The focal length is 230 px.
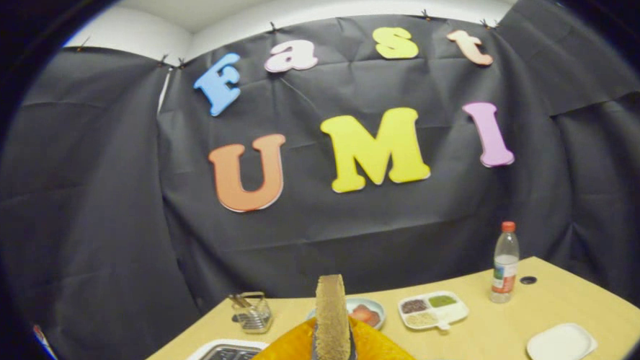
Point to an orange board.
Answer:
(372, 358)

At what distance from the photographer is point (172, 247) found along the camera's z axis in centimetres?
78.8

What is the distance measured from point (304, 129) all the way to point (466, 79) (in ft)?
2.43

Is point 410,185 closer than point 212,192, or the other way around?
point 410,185

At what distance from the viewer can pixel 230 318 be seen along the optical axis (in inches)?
21.88

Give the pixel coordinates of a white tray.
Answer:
(561, 346)

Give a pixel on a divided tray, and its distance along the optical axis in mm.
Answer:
[434,309], 420 mm

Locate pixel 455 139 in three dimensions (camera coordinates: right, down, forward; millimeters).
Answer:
(500, -197, 763)

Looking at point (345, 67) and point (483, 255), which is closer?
point (483, 255)

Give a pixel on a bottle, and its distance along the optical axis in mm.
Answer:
(505, 260), 372 mm

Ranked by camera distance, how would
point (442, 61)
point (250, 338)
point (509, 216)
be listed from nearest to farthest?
point (250, 338)
point (509, 216)
point (442, 61)

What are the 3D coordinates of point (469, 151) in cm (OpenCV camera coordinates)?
(55.3, -14.6, 74.0)

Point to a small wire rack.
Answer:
(251, 312)

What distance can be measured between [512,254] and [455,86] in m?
0.78

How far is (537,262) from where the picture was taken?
0.49 meters

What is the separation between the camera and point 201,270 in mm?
814

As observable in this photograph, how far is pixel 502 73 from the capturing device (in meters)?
0.70

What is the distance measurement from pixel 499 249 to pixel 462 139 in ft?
1.72

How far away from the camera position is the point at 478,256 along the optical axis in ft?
2.27

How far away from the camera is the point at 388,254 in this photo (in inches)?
29.62

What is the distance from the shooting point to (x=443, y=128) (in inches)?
30.69

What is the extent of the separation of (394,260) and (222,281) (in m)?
0.70

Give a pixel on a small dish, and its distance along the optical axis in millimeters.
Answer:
(367, 312), 472 millimeters
